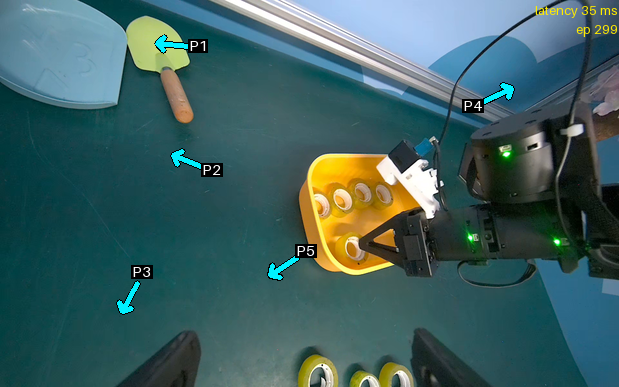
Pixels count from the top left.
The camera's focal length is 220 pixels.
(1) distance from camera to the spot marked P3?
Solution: 8.7 inches
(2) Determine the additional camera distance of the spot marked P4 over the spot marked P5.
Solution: 10.7 inches
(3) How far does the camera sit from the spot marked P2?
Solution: 11.2 inches
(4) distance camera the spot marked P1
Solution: 12.4 inches
